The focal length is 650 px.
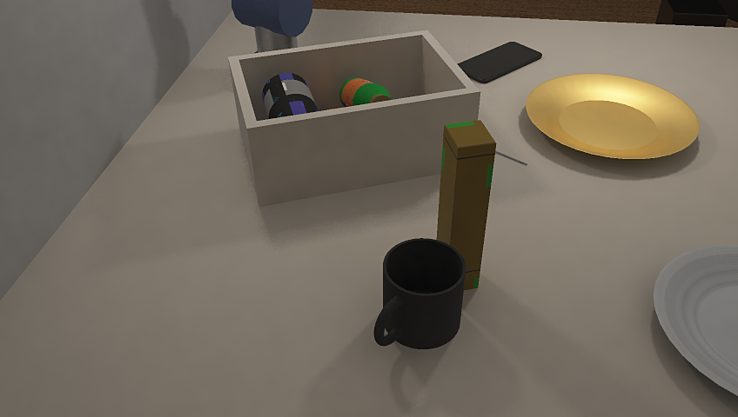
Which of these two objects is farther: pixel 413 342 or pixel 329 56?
pixel 329 56

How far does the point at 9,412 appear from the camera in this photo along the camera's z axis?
0.618m

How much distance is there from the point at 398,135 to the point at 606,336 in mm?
351

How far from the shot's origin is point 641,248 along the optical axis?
780 mm

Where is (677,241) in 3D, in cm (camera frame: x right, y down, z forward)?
(37.2, 4.0, 78.9)

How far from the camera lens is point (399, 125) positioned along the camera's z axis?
2.745ft

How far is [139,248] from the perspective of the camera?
0.794 m

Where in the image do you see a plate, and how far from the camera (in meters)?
[613, 115], 1.009 meters

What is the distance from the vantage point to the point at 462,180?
631mm

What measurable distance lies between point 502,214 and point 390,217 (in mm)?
143

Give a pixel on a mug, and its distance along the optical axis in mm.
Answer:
(418, 310), 633 mm

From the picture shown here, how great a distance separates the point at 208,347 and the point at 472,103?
445 millimetres

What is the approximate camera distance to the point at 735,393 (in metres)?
0.597

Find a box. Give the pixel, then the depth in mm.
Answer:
(466,192), 642 mm

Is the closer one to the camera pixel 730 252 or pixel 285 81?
pixel 730 252

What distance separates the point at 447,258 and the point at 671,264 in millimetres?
260

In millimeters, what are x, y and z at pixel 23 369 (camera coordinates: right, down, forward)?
(-347, 162, 656)

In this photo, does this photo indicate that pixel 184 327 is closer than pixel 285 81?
Yes

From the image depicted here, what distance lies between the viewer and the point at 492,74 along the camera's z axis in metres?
1.113

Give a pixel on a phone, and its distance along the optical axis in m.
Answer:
(499,62), 1.148 m

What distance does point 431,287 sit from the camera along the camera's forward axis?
0.722 m
